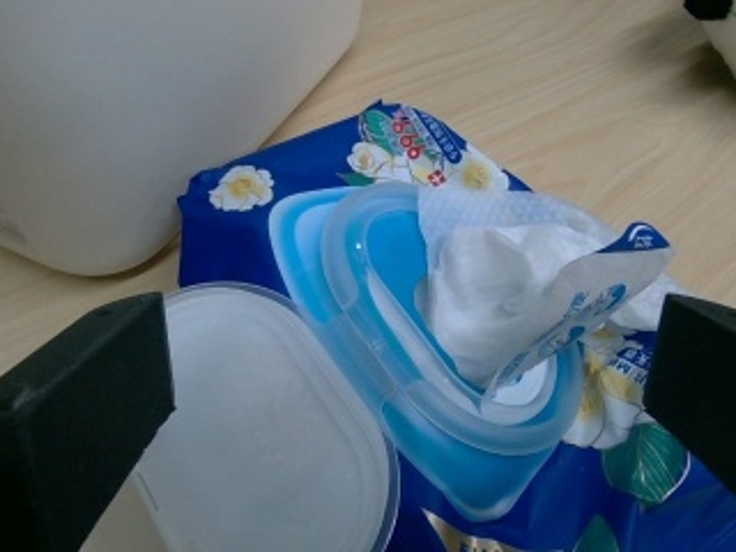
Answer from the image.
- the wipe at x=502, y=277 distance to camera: 6 in.
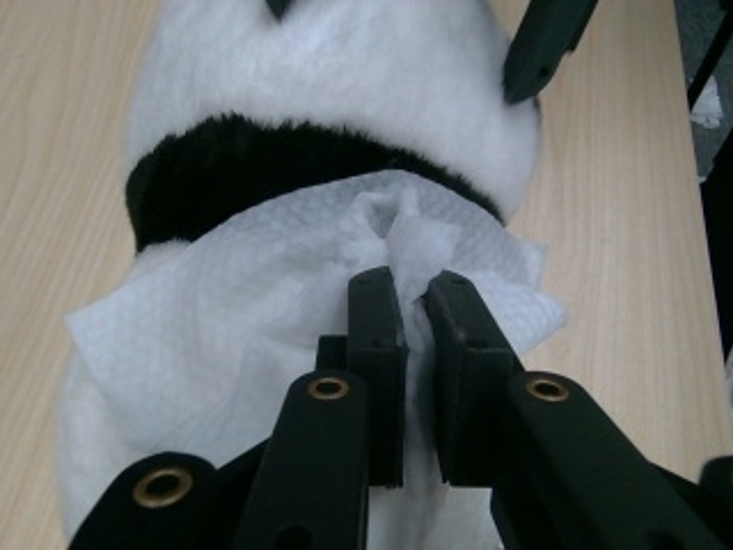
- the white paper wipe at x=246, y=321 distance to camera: 4 in.
